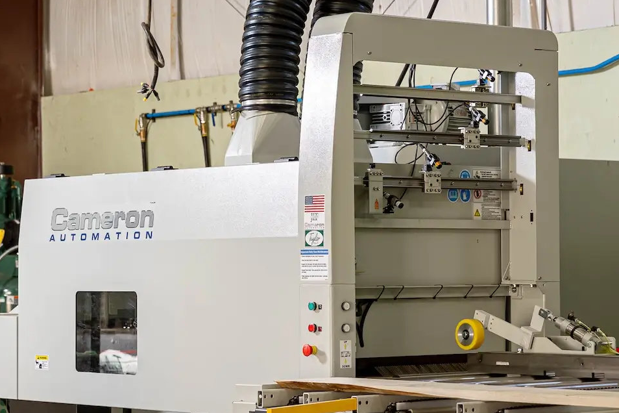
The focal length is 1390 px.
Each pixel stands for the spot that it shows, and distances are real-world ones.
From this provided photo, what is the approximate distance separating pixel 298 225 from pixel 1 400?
3106 millimetres

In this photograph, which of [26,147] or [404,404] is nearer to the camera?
[404,404]

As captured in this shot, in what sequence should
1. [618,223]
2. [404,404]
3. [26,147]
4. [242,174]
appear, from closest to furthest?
[404,404]
[242,174]
[618,223]
[26,147]

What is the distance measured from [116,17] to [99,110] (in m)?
0.54

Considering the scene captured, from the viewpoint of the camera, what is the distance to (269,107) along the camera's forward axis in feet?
13.2

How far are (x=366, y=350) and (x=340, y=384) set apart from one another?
39 centimetres

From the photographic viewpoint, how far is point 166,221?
370 centimetres

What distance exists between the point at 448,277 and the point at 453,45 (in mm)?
586

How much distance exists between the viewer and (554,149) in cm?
371

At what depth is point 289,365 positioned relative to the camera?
3373mm

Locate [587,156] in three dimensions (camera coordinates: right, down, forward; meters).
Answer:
(1.15, -0.20, 5.87)

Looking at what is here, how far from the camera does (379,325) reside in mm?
3456

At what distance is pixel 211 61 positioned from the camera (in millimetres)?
7523

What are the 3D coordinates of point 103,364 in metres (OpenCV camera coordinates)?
(-0.57, 0.44, 3.85)

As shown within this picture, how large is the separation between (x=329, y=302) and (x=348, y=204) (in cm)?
23

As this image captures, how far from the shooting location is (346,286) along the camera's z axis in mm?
3270

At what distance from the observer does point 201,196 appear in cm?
361

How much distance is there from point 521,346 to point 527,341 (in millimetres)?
22

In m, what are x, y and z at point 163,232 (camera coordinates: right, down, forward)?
(-0.39, 0.07, 3.70)

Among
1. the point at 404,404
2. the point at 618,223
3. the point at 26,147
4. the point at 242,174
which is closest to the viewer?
the point at 404,404

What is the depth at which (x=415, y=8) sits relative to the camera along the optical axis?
663 centimetres
